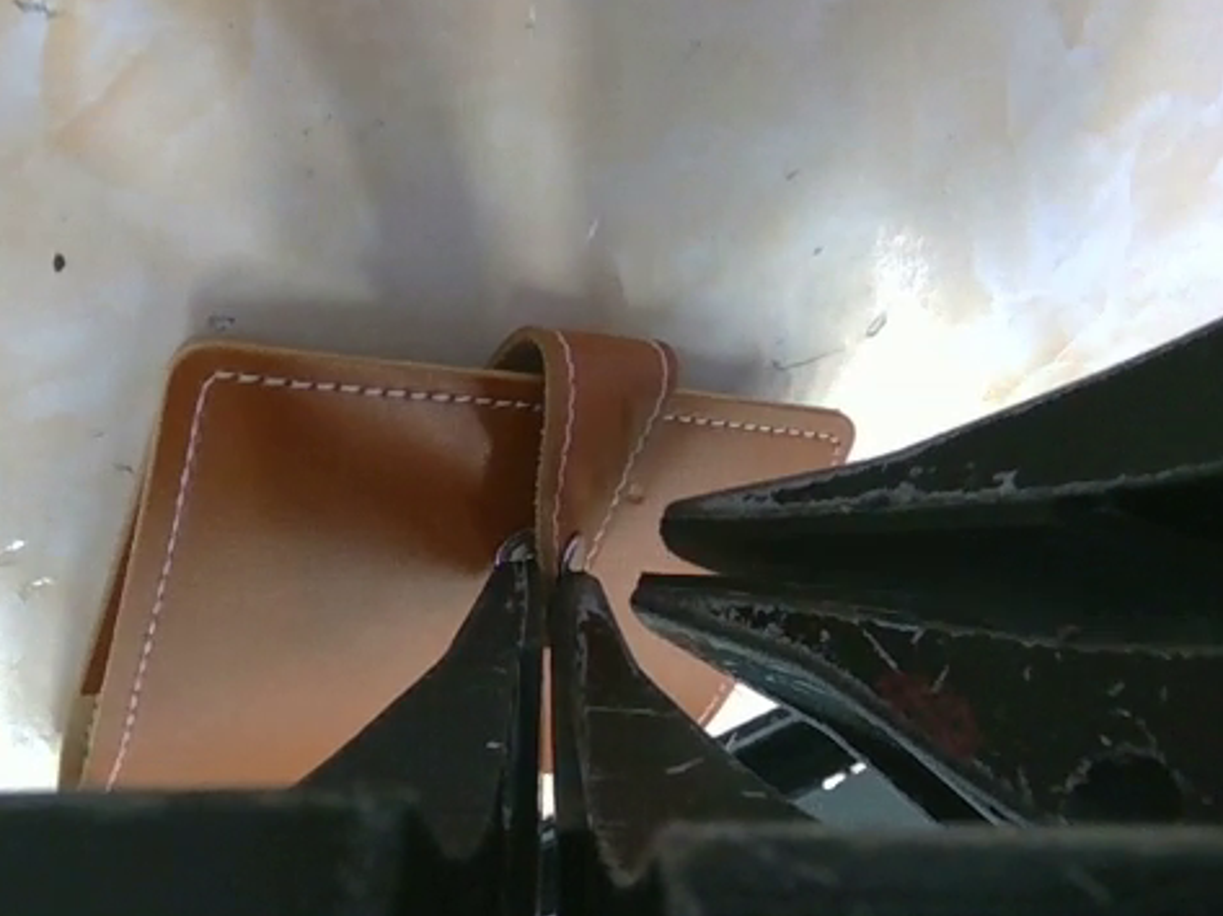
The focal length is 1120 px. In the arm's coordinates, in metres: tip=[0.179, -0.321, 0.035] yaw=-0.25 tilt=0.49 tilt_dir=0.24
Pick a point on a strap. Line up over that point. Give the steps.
Strap: pixel (611, 373)
Spot straight below the gripper: (511, 549)
Gap right in the image ≈ 0.013 m
Gap up in the image ≈ 0.026 m
Image right, in the arm's axes = (cos(yaw), sin(yaw)) = (cos(-0.25), sin(-0.25)) = (0.969, -0.247)
Image up, in the arm's axes = (-sin(yaw), cos(yaw)) = (0.247, 0.969)
Move = gap right × image right + gap up × image up = 0.013 × (0.969, -0.247) + 0.026 × (0.247, 0.969) = (0.019, 0.022) m
New position = tip + move = (0.179, -0.321) + (0.019, 0.022) = (0.198, -0.299) m
Length of the move = √(0.019² + 0.022²) = 0.029 m
Already lined up (within 0.02 m)? 0.029 ≥ 0.02, so no
